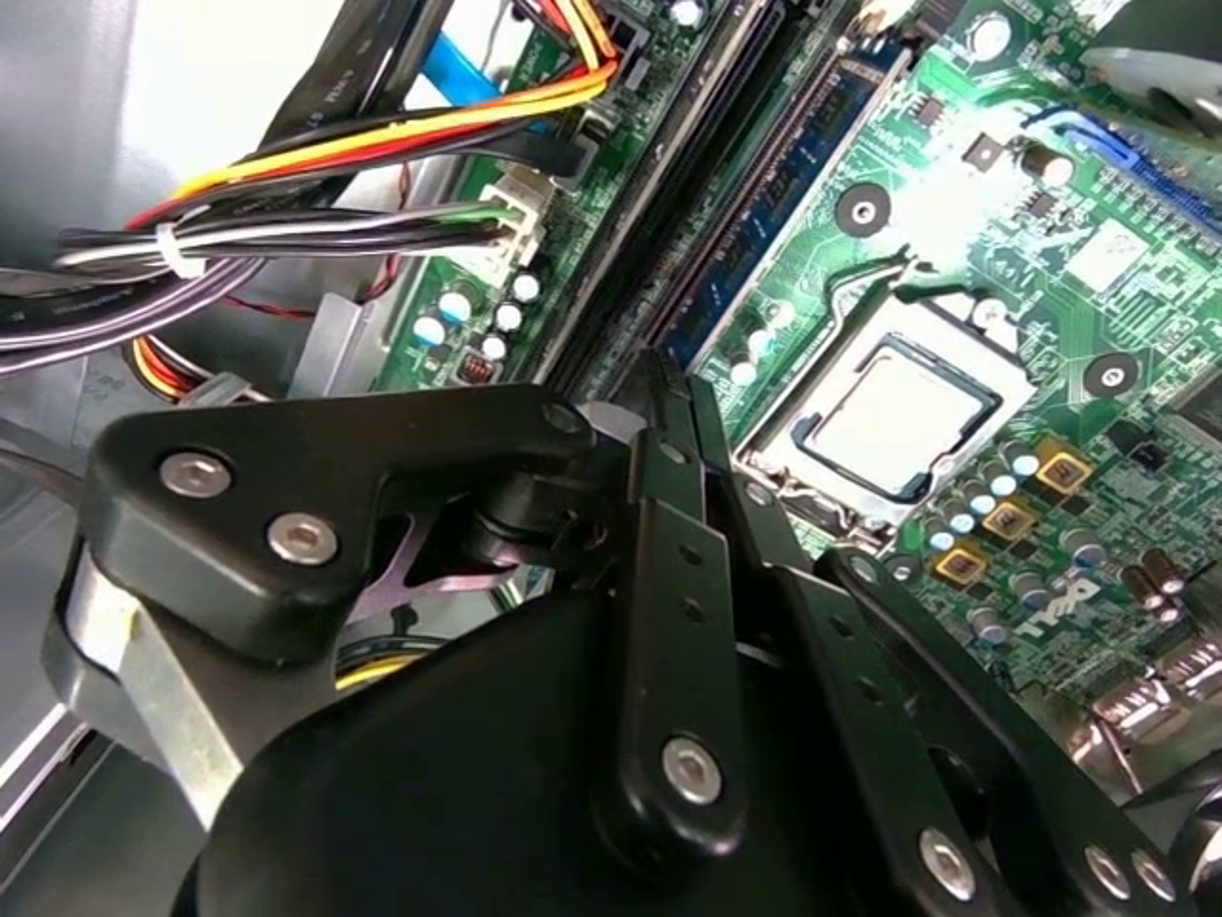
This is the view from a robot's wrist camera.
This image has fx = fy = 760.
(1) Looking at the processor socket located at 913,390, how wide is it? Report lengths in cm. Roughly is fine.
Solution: 6 cm
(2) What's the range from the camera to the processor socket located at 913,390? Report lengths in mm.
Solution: 184 mm
